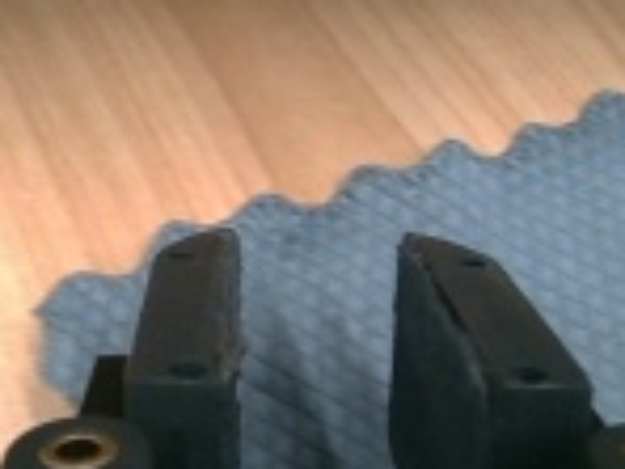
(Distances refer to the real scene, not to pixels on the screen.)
> How far are the point at 162,382 and the point at 69,441 from each other?
0.008 m
> is the point at 247,433 behind the point at 162,382 depth-wise
A: No B: Yes
B: Yes
> At what distance from the camera does the point at 508,335 appear?
A: 0.079 m B: 0.045 m C: 0.239 m D: 0.138 m
A: 0.079 m
> Depth-wise, the point at 175,445 or the point at 508,171: which comes first?
A: the point at 175,445 B: the point at 508,171
A: the point at 175,445
